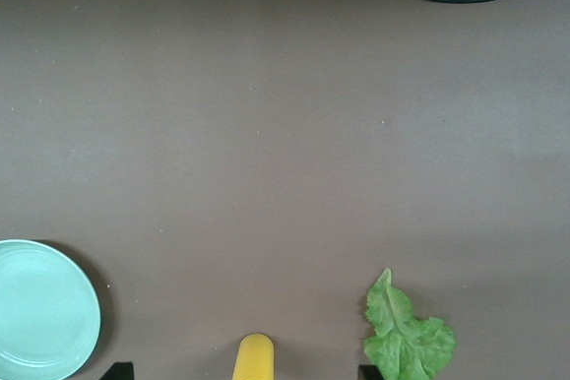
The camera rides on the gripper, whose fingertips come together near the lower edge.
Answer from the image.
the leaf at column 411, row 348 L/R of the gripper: Right
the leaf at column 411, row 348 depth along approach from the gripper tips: 13.1 in
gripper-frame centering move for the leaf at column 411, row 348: Right by 7.8 in; down by 5.3 in
